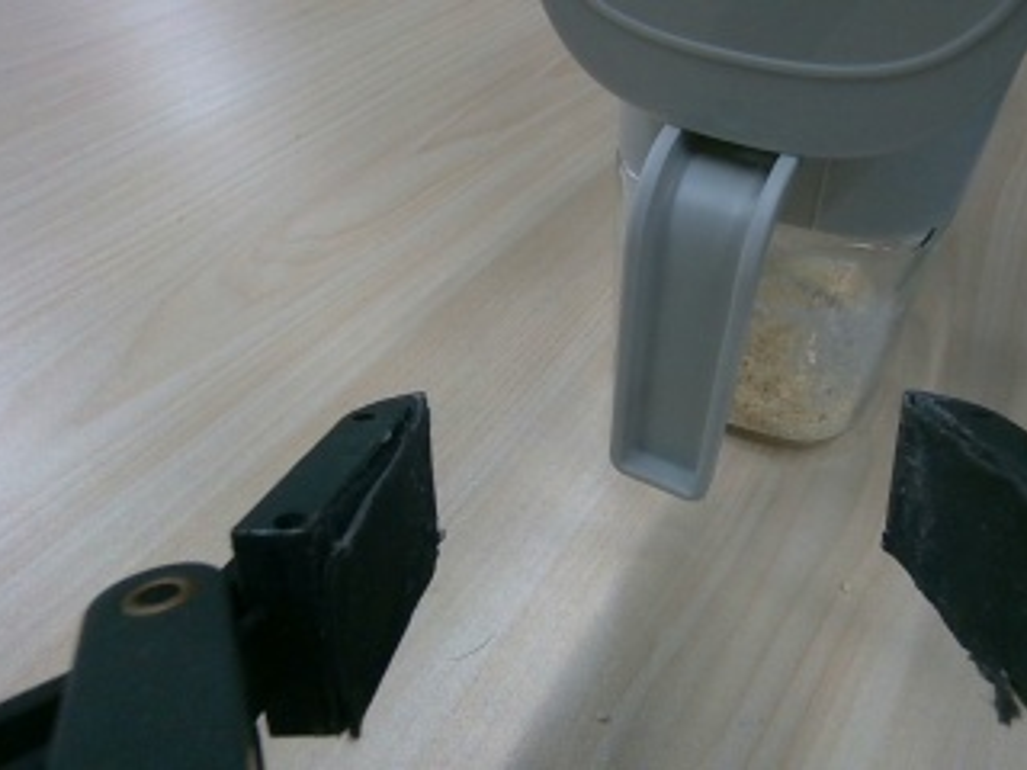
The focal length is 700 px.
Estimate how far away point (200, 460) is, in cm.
17.9
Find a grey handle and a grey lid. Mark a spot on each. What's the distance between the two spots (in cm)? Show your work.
Grey handle: at (710, 184), depth ≈ 11.1 cm
Grey lid: at (819, 78), depth ≈ 9.5 cm
Gap in the image plane ≈ 1.7 cm
Depth gap = 11.1 - 9.5 = 1.6 cm
Straight-line distance = √(gap in the image plane² + depth gap²) = √(1.7² + 1.6²) = 2.3 cm
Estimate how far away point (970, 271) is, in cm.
23.5
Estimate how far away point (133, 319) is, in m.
0.214
